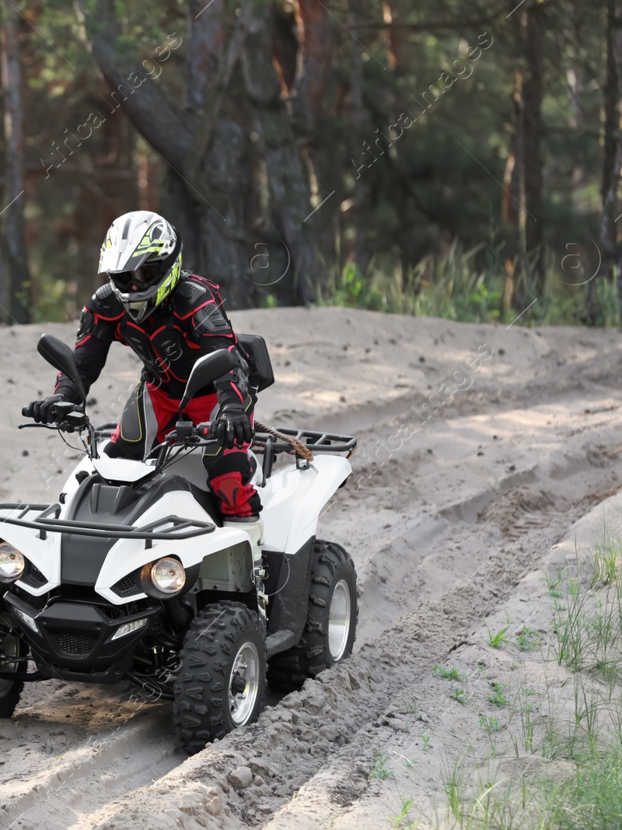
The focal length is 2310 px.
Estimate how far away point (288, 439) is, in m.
11.92
